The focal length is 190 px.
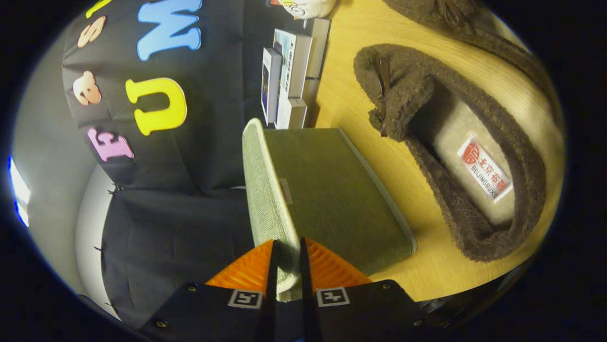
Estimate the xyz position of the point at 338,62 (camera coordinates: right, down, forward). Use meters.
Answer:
(0.068, -0.227, 0.291)

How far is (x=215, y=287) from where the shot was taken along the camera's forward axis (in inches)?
2.51

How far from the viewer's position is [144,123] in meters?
0.688

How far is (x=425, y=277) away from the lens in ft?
0.572

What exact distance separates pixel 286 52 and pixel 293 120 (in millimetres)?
186

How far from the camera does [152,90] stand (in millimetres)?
573

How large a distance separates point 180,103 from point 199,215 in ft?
2.325

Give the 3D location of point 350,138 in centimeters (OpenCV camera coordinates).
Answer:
(8.3, -6.5, 32.1)

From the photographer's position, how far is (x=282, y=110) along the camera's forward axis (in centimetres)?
45.4

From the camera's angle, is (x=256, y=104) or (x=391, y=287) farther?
(x=256, y=104)

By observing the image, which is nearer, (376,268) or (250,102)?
(376,268)

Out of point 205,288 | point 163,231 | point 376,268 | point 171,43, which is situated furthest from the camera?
point 163,231

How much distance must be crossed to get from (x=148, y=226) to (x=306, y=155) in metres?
1.144

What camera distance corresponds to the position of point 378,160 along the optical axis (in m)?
0.261

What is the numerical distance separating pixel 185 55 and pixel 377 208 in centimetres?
84.7

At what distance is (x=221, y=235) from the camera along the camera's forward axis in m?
0.903

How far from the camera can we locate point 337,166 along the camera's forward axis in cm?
25.7
